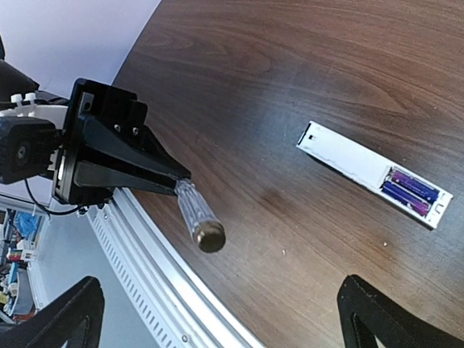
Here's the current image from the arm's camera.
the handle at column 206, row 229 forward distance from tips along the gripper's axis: 2.9 cm
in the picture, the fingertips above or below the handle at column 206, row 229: below
